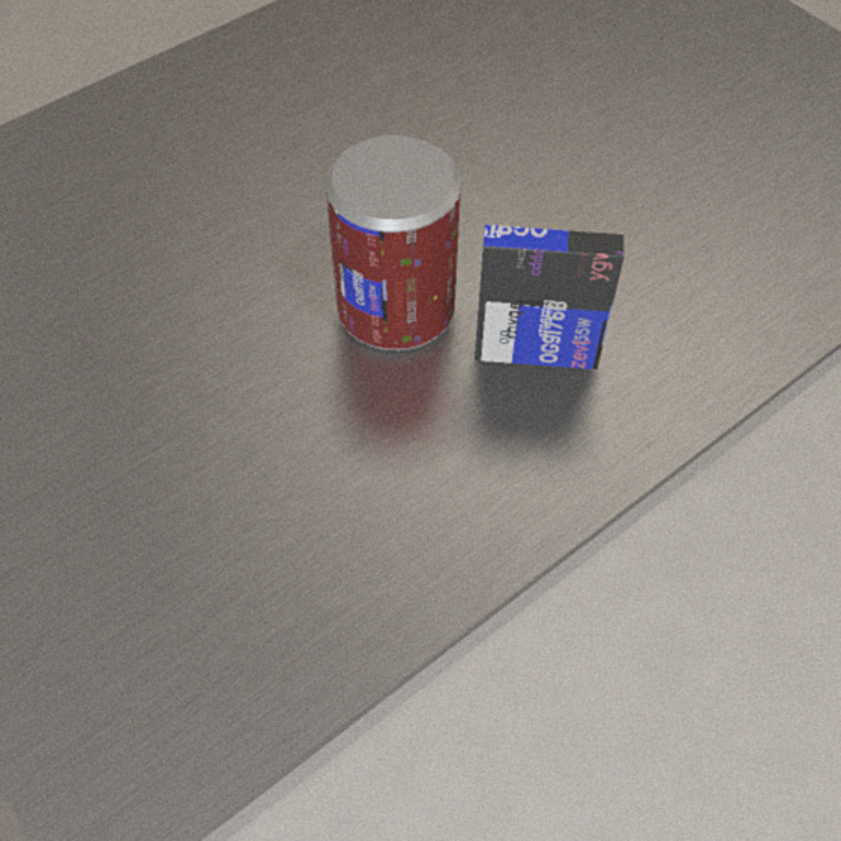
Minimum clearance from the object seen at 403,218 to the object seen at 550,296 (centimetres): 1.8
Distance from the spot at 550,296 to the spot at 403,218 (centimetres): 9.5
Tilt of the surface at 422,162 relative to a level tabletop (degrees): 0
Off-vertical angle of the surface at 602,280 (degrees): 0
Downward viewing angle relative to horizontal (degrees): 56
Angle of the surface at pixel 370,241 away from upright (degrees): 0
